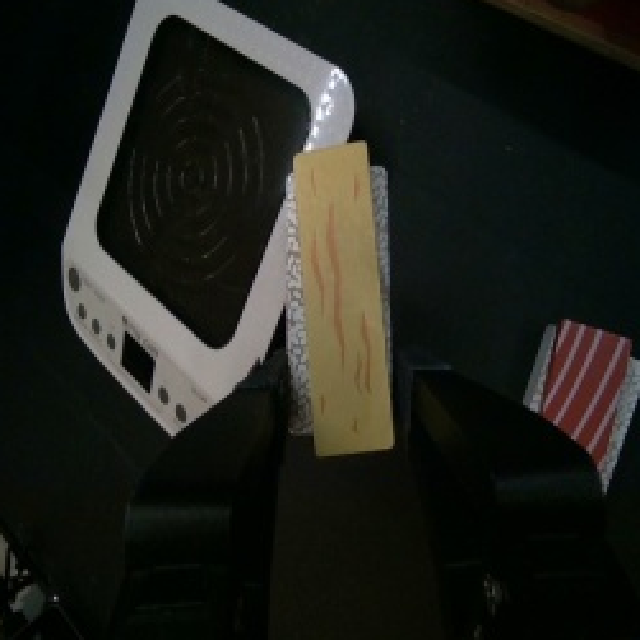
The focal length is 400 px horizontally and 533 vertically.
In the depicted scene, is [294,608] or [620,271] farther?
[294,608]

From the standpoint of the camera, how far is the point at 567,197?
7.50 inches

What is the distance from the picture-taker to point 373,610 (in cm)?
22.1

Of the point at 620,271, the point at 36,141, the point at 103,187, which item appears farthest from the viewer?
the point at 36,141

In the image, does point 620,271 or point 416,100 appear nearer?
point 620,271

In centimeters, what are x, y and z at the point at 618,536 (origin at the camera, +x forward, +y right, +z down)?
(17.9, 13.4, 7.3)

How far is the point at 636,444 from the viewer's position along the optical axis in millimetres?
178

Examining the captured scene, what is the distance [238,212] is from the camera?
0.229 meters

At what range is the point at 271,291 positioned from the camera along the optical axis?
0.709 feet

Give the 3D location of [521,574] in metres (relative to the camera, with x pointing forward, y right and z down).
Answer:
(0.067, 0.034, 0.032)

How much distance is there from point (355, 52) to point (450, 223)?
96 mm

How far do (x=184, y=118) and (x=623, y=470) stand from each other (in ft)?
0.892

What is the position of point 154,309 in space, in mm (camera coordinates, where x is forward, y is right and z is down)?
(249, -104, -5)

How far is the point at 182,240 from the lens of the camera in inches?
9.64

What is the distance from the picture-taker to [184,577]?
69mm

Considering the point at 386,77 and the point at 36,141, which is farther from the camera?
the point at 36,141

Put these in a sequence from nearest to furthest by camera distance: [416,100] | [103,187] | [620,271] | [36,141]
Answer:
1. [620,271]
2. [416,100]
3. [103,187]
4. [36,141]

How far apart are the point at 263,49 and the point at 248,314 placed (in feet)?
0.365

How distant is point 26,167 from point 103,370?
16.1cm

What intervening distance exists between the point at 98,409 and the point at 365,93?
10.24 inches

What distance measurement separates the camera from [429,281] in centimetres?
21.4

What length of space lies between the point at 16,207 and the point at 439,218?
0.359 metres

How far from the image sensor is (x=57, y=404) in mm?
326
